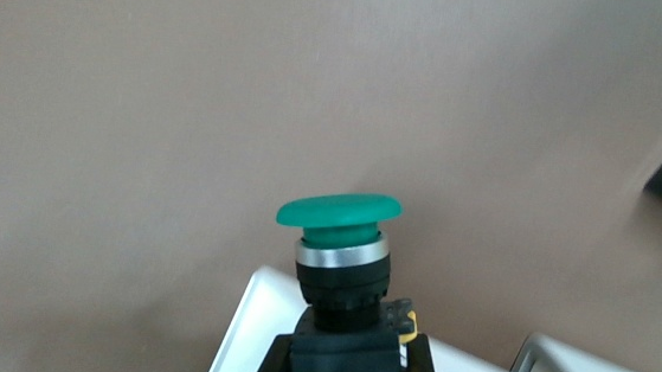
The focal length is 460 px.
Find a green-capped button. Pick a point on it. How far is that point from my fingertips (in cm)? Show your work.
Where the fingertips would meet: pixel (350, 357), depth ~ 16.4 cm
Green-capped button: pixel (336, 220), depth ~ 13.4 cm
Forward = object depth - fingertip depth = 13.4 - 16.4 = -3.0 cm
Right of the fingertips ~ -0.2 cm
Down from the fingertips ~ -5.1 cm
Straight-line distance = sqrt(forward**2 + right**2 + down**2) = sqrt((-3.0)**2 + (-0.2)**2 + (-5.1)**2) = 5.9 cm
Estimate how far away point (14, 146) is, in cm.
31.6
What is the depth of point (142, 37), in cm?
30.8
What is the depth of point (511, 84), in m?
0.320
